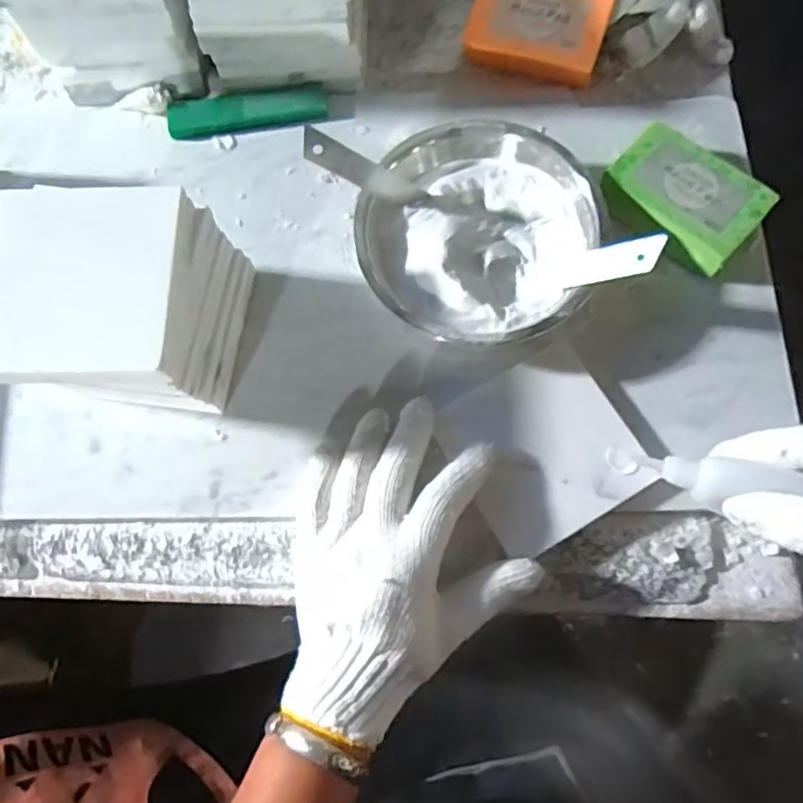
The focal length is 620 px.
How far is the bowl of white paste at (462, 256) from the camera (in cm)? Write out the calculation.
Edges: (353, 228), (610, 228)
Actual span: about 16.3 cm
Span in the image = 610 - 353 = 257 px
Distance from the camera = focal length * actual span / span in the image = 620 * 16.3 / 257 = 39.3 cm
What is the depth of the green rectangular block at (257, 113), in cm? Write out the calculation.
Edges: (167, 124), (327, 102)
Actual span: about 11.6 cm
Span in the image = sqrt((327 - 167)^2 + (124 - 102)^2) = 162 px
Distance from the camera = focal length * actual span / span in the image = 620 * 11.6 / 162 = 44.4 cm
